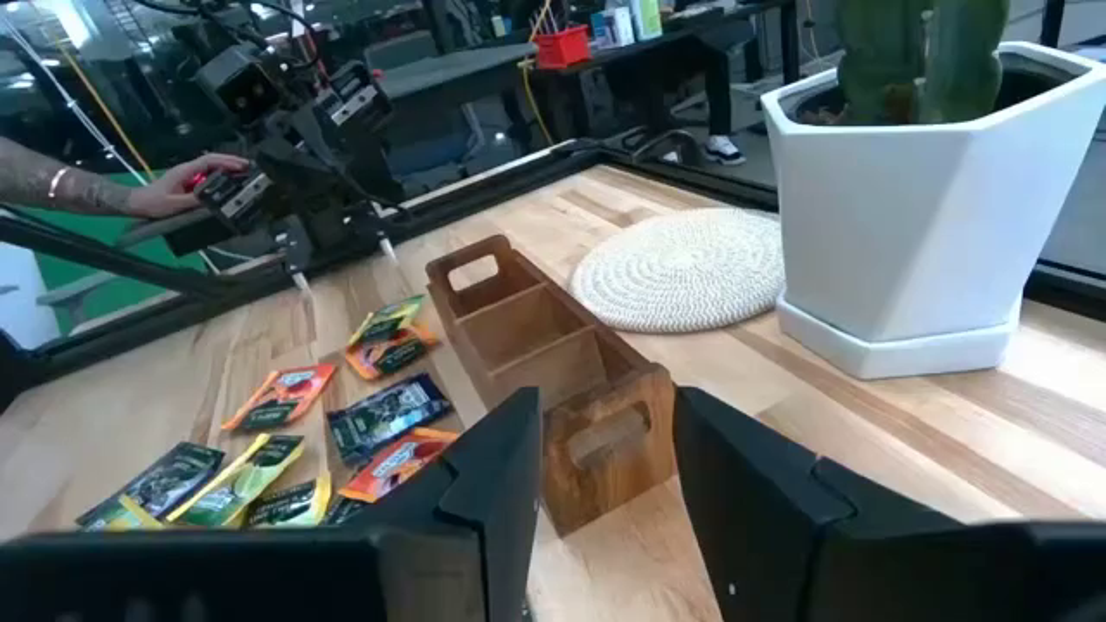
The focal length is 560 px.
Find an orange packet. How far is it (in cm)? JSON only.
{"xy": [417, 448], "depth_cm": 33.9}
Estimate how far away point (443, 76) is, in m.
1.049
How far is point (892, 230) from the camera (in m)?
0.252
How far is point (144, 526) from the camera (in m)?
0.335
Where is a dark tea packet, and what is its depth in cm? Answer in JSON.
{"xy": [408, 405], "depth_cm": 38.5}
